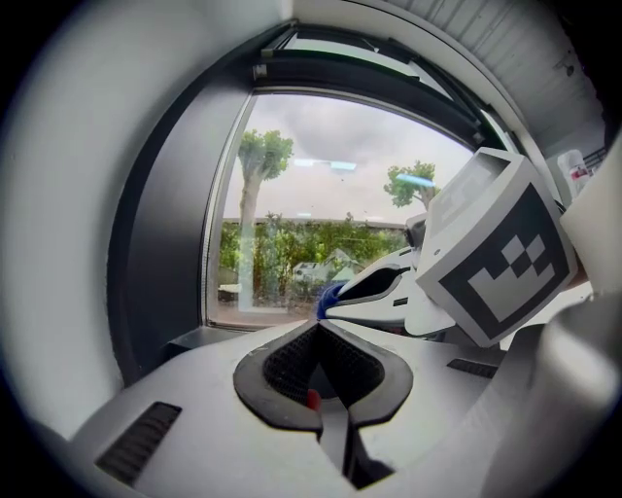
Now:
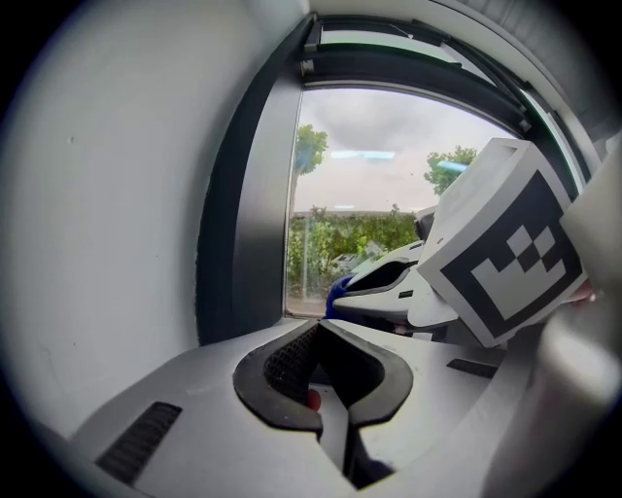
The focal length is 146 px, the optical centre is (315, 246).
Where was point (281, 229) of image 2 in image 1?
[198, 233]
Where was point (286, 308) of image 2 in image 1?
[207, 318]
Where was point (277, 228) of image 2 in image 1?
[194, 232]
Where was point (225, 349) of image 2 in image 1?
on the gripper
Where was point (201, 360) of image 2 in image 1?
on the gripper
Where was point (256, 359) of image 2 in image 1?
on the gripper
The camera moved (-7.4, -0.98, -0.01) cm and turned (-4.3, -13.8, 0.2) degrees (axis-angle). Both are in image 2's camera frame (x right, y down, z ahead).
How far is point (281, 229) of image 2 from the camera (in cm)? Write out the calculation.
Same point in image 1: (198, 233)
Lens distortion: too large to triangulate
Depth ~ 21.6 cm
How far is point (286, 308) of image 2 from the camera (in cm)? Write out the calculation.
Same point in image 1: (207, 318)
Lens distortion: too large to triangulate
Depth ~ 23.7 cm
